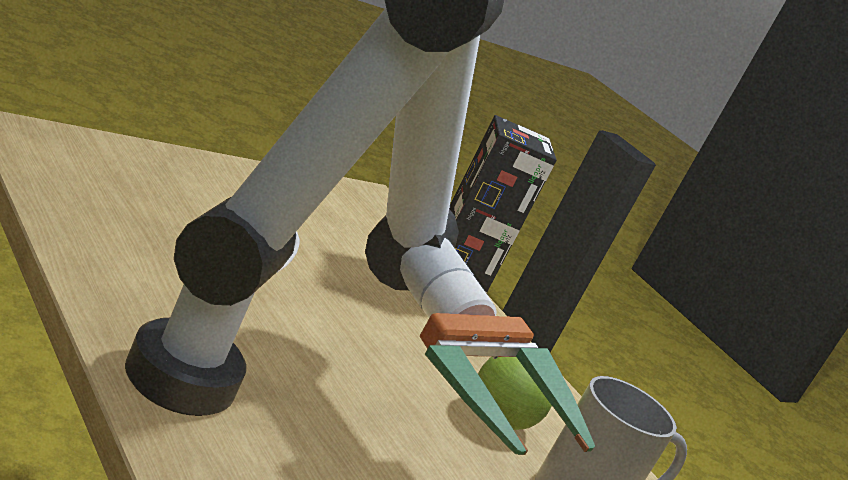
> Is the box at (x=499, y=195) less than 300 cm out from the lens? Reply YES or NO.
YES
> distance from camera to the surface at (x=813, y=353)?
334.8 cm
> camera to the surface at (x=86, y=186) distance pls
112.6 cm
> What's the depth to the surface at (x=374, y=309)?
116.5 cm
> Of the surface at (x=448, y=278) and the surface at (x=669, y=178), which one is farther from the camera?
The surface at (x=669, y=178)
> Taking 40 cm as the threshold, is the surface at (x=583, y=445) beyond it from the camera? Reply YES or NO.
YES
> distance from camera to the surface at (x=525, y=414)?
102.7 cm
